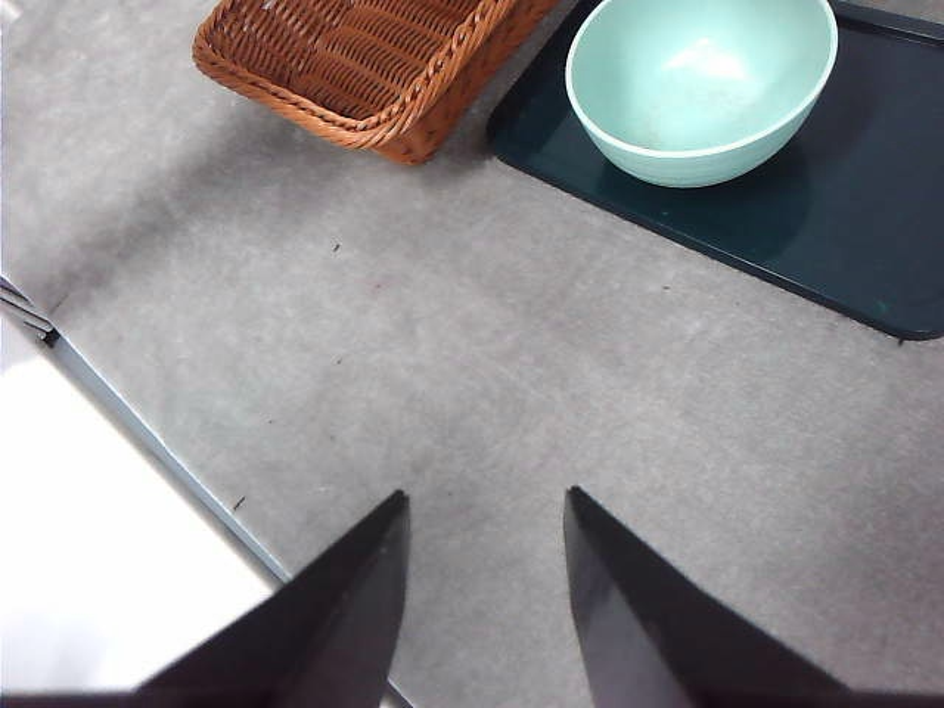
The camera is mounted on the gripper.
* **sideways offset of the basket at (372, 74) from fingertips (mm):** left: 74
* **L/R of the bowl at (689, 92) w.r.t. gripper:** right
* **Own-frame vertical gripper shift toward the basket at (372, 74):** up
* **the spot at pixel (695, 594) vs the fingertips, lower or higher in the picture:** lower
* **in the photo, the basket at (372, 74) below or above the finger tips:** above
